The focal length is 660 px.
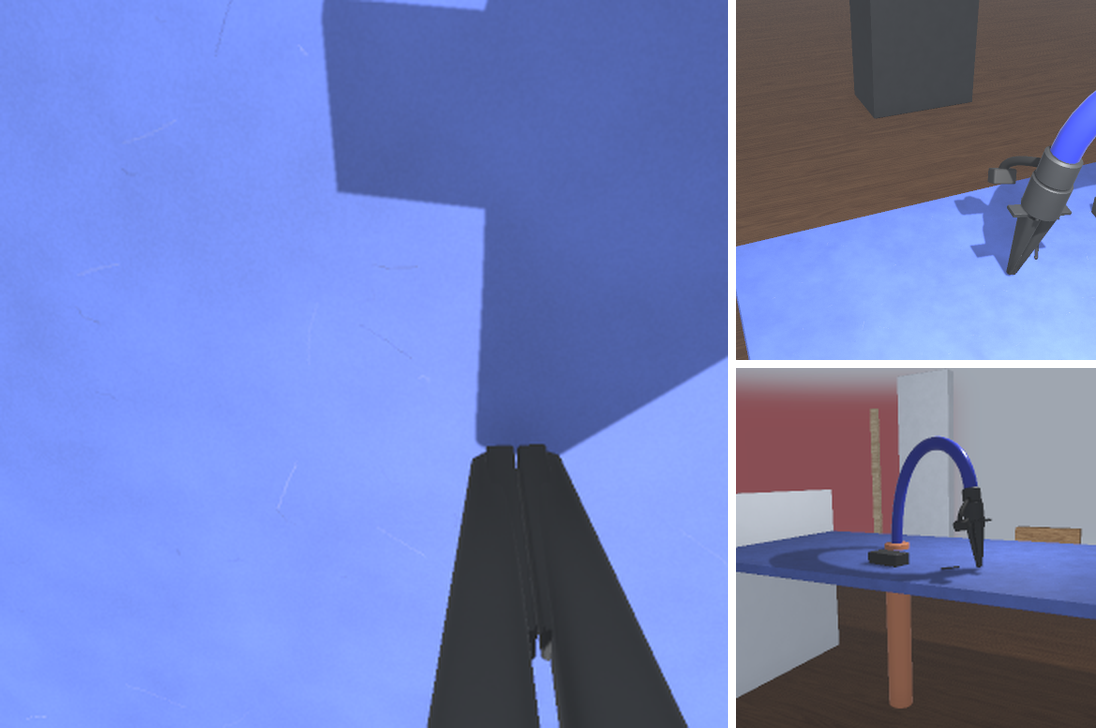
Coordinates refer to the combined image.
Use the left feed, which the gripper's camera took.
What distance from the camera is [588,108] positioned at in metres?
0.10

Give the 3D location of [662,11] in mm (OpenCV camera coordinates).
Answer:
(45, -53, 92)

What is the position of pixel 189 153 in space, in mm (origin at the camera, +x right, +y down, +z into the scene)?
(-32, -39, 126)

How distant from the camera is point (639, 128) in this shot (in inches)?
3.93

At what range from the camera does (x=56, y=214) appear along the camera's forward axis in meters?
0.14

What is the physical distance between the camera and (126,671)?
0.20 metres

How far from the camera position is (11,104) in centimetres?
13.3

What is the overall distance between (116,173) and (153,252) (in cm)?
1.6

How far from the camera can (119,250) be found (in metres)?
0.14

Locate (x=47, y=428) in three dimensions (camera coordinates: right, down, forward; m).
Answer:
(-0.073, 0.015, 0.169)

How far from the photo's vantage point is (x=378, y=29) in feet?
0.35

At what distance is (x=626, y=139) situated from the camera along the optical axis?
101 millimetres

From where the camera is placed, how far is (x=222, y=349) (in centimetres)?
14.4
